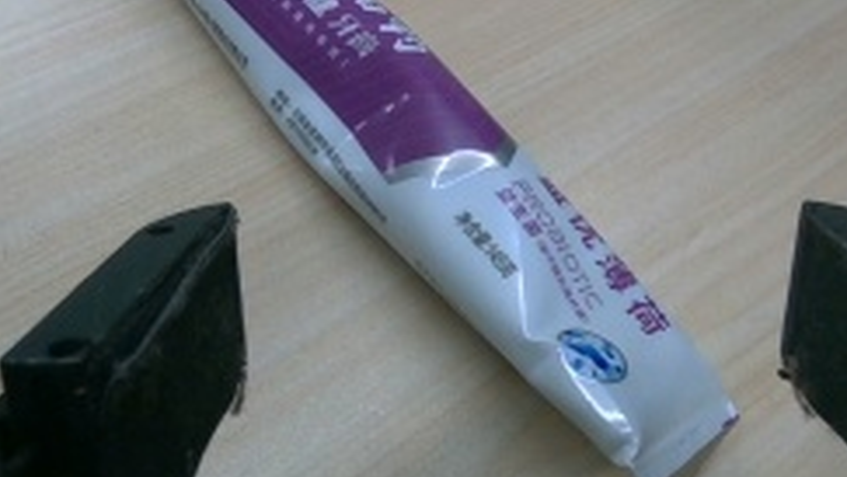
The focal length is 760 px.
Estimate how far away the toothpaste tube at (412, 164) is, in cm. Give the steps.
Physical size ≈ 3.3 cm
Opposite edges: (363, 215), (476, 101)
Apparent size = √((476 - 363)² + (215 - 101)²) = 161 px
Distance = focal length × physical size / apparent size = 760 × 3.3 / 161 = 15.6 cm
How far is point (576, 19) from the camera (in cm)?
21.6
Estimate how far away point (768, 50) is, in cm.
21.4
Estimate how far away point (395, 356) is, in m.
0.152
